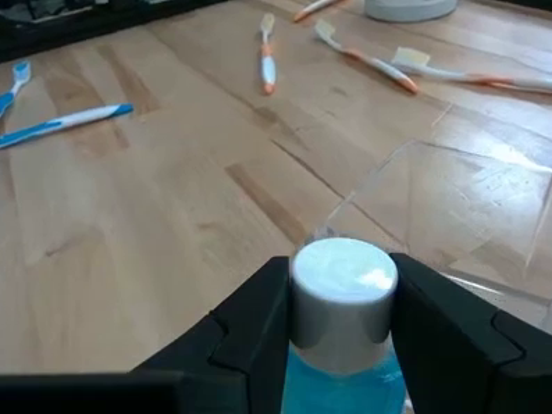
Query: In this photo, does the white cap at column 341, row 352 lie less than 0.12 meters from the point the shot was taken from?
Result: Yes
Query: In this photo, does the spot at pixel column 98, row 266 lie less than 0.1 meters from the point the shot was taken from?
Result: No
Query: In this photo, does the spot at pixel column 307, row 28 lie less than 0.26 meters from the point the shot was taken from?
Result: No
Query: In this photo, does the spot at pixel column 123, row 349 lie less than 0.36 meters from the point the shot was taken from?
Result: Yes
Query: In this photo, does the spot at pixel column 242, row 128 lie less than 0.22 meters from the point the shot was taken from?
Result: No
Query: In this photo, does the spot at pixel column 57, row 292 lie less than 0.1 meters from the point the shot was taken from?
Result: No
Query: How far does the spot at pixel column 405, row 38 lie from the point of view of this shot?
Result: I'd estimate 0.458 meters.
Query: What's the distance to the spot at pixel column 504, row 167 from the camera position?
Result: About 0.273 meters.
